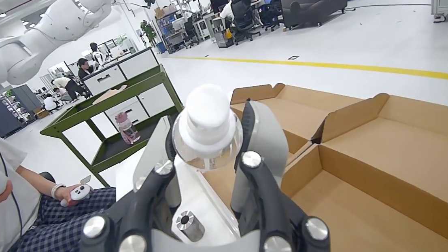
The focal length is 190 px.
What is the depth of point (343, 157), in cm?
31.9
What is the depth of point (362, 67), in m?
1.736
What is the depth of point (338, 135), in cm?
37.1
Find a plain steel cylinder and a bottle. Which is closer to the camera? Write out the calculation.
Plain steel cylinder: pixel (187, 222), depth ≈ 36.4 cm
Bottle: pixel (129, 133), depth ≈ 126.7 cm
Depths: 36.4 < 126.7
Closer to the camera: plain steel cylinder
